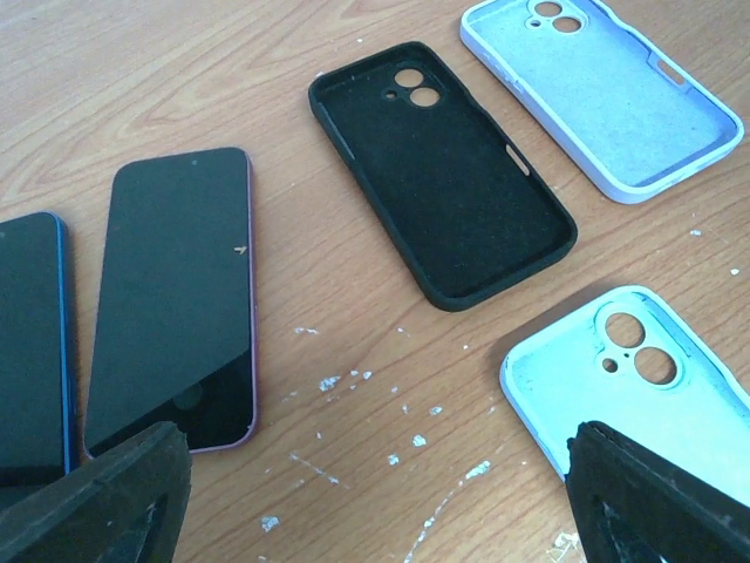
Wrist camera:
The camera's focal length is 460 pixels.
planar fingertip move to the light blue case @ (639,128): right by 13.5cm and up by 4.6cm
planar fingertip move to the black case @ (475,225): right by 4.5cm and up by 0.6cm
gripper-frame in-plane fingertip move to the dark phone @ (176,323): left by 8.6cm and down by 2.7cm
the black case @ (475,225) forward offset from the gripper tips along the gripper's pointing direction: 13.4cm
